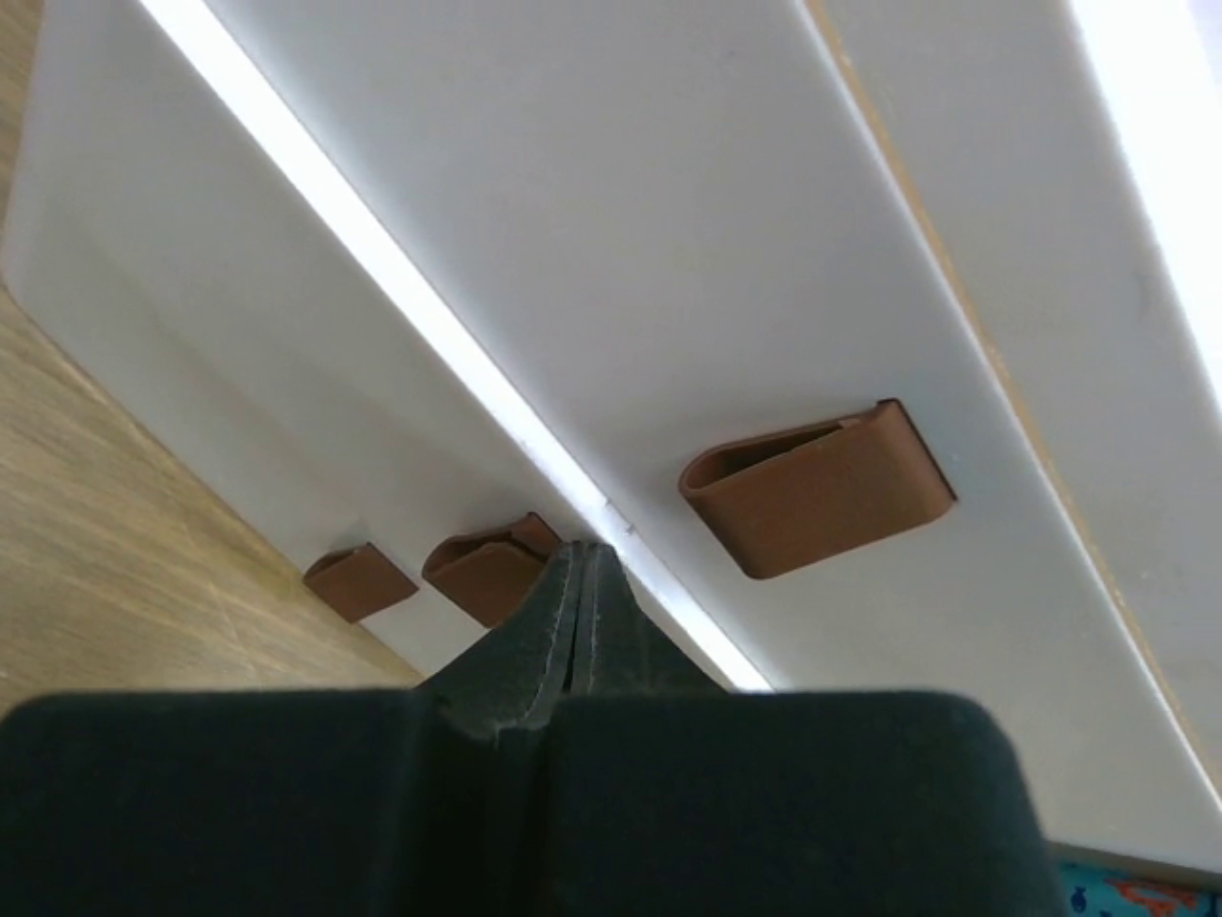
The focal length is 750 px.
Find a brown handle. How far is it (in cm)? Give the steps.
Position in the image: (795, 497)
Edge pixels: (708, 525), (924, 448)
Size in pixels = sqrt((924 - 708)^2 + (525 - 448)^2) = 229 px
Physical size: about 3.5 cm
Distance = focal length * physical size / size in pixels = 750 * 3.5 / 229 = 11.5 cm
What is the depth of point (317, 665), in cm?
25.4
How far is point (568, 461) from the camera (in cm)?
14.1
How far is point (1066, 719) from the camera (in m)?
0.132
